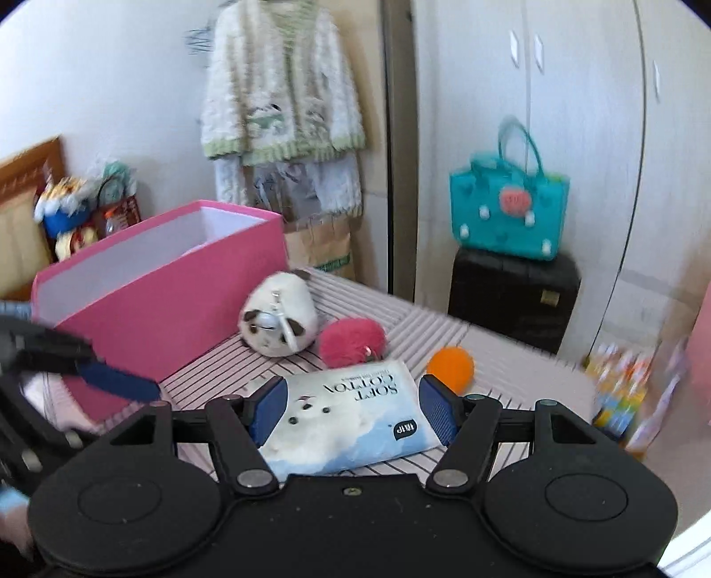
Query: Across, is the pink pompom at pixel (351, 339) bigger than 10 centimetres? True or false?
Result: false
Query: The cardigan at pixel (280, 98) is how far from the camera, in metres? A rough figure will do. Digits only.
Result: 0.84
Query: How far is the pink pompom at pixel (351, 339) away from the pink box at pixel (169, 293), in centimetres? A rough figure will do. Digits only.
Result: 17
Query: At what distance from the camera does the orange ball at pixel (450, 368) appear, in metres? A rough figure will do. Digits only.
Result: 0.25
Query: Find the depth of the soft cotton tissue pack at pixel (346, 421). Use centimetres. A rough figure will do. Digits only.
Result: 22
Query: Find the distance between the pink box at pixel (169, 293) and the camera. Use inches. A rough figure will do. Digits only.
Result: 10
